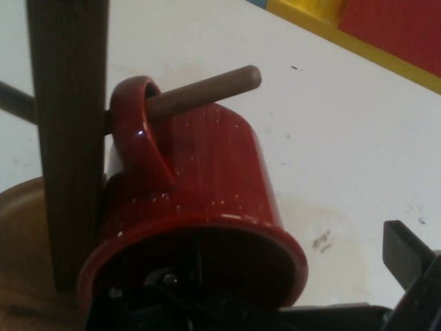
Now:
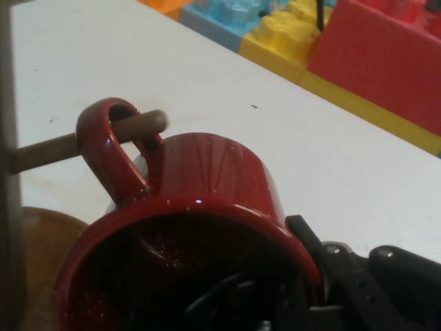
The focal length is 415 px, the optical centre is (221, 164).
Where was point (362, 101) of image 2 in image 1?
[396, 59]
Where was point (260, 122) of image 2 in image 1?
[301, 83]
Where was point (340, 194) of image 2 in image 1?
[388, 156]
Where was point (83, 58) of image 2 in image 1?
[119, 22]
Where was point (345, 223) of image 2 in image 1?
[395, 184]
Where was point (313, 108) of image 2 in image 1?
[354, 68]
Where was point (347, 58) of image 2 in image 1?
[381, 14]
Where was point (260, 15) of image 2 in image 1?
out of view
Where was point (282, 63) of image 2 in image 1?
[311, 22]
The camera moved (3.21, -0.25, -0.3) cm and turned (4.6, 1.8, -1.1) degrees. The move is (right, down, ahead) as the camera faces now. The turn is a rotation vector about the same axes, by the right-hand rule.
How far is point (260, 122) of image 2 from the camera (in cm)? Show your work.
In image 1: (301, 83)
Lens distortion: small
Corrected for the turn = (301, 83) rotated by (-4.6, -1.8, 1.1) degrees = (288, 119)
Disparity in x = 288 - 260 = 28 px
Pixels from centre = 288 - 221 = 67 px
Depth = (focal length · move right - pixels from centre · move ahead) / disparity = (415 · 3.21 - 67 · (-0.3)) / 28 = (1332.15 - (-20.1)) / 28 = 1352.25 / 28 = 48.3 cm
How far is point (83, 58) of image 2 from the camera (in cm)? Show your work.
In image 1: (119, 22)
Lens distortion: small
Corrected for the turn = (119, 22) rotated by (-4.6, -1.8, 1.1) degrees = (110, 55)
Disparity in x = 110 - 83 = 27 px
Pixels from centre = 110 - 221 = -111 px
Depth = (focal length · move right - pixels from centre · move ahead) / disparity = (415 · 3.21 - (-111) · (-0.3)) / 27 = (1332.15 - 33.3) / 27 = 1298.85 / 27 = 48.1 cm
